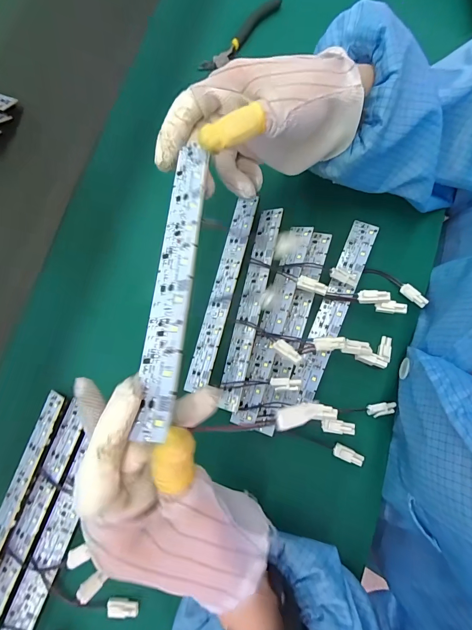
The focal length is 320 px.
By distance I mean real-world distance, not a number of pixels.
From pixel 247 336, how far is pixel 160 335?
129mm

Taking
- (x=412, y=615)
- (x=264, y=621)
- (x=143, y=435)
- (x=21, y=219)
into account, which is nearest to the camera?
(x=143, y=435)

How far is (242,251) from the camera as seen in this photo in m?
0.30

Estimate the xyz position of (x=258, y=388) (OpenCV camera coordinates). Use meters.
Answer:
(0.020, 0.064, 0.284)

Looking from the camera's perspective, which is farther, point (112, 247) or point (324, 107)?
point (112, 247)

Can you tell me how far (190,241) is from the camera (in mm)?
192

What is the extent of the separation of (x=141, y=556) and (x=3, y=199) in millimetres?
356

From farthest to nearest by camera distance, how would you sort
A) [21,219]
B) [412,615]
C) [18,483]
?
[21,219] > [18,483] > [412,615]

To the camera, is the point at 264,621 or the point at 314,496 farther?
the point at 314,496

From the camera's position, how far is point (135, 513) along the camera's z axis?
0.16 metres

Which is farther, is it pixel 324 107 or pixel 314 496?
pixel 314 496

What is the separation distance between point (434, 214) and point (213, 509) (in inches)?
13.68

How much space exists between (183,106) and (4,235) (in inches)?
9.77

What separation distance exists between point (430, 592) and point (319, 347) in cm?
19.5

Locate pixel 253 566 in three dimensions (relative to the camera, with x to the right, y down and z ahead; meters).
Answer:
(0.010, 0.138, 0.179)

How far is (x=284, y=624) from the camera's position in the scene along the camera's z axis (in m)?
0.19

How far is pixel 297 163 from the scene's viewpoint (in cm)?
25.8

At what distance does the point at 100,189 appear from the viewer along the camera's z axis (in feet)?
1.13

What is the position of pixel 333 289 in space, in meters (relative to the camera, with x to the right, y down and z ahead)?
(0.093, -0.024, 0.310)

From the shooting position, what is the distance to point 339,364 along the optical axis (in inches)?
11.72

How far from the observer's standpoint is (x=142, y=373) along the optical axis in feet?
0.56

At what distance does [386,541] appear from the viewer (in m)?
0.30

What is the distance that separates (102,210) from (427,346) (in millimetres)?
340
